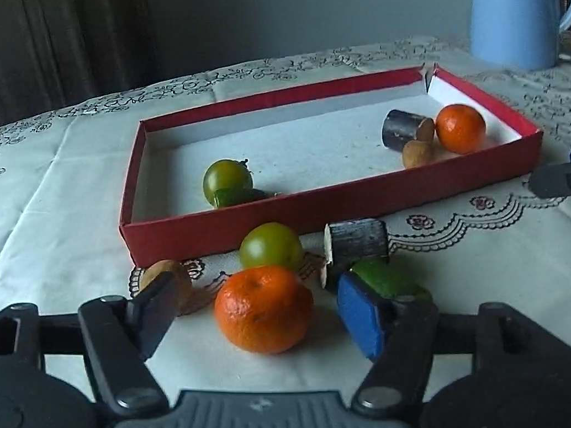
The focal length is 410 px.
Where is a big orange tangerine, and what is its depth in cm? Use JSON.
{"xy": [264, 306], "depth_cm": 17.4}
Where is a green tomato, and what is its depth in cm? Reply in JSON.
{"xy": [273, 244], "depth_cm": 21.2}
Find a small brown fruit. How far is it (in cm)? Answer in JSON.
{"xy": [417, 152], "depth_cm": 28.8}
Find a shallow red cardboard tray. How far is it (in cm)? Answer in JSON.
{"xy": [202, 231], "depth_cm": 24.2}
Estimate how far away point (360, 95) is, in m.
0.421
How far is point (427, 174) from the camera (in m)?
0.252
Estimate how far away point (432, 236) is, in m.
0.241
